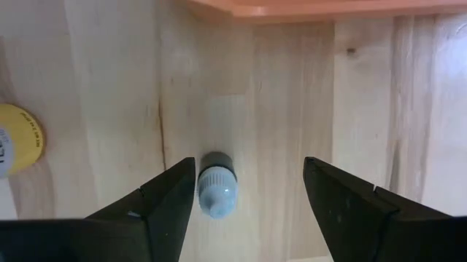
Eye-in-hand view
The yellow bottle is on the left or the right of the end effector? I'd say left.
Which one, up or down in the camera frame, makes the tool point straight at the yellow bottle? Go up.
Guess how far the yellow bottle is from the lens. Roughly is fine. Depth: 4in.
